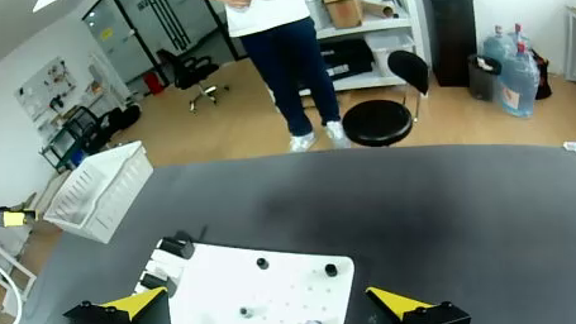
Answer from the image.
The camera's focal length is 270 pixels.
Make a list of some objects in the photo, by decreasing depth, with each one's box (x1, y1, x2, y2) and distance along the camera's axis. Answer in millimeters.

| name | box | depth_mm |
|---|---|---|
| black office chair | [158, 49, 219, 114] | 2408 |
| white shelf | [300, 67, 405, 96] | 1663 |
| white plastic basket | [365, 32, 415, 76] | 1541 |
| white shelf | [316, 16, 411, 40] | 1311 |
| black trash bin | [467, 54, 503, 101] | 1261 |
| black office chair | [343, 51, 429, 147] | 1048 |
| black round stool | [343, 100, 413, 147] | 1048 |
| white plastic basket | [44, 142, 153, 244] | 641 |

